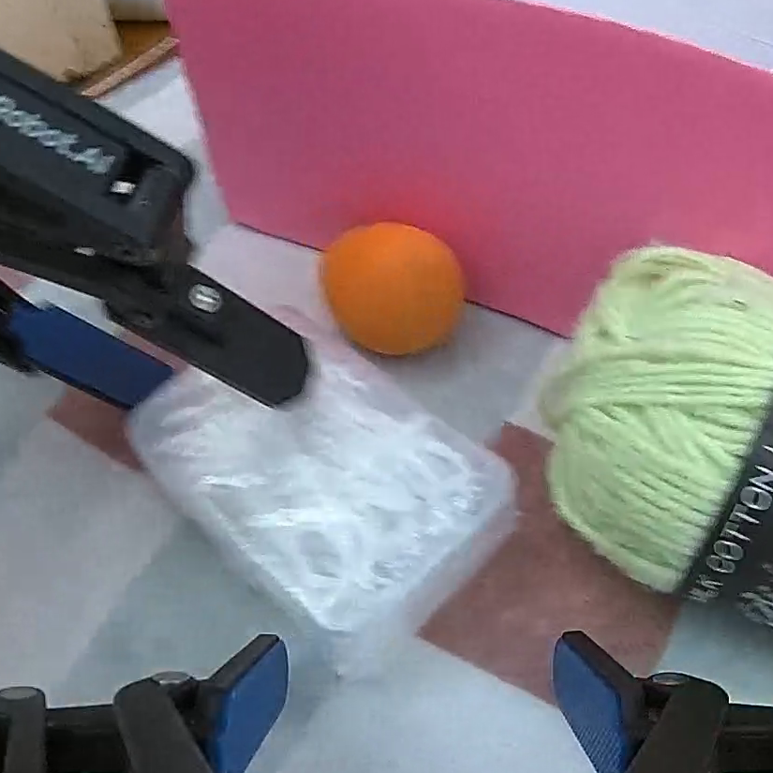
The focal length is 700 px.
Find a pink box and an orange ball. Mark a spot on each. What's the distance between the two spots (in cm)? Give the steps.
Pink box: pixel (527, 63), depth ≈ 17.6 cm
Orange ball: pixel (392, 283), depth ≈ 21.5 cm
Gap across the image ≈ 7.2 cm
Depth gap = 21.5 - 17.6 = 3.9 cm
Distance = sqrt(gap across the image^2 + depth gap^2) = sqrt(7.2^2 + 3.9^2) = 8.2 cm
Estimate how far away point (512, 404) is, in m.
0.23
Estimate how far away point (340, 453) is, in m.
0.20
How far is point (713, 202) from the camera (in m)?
0.18
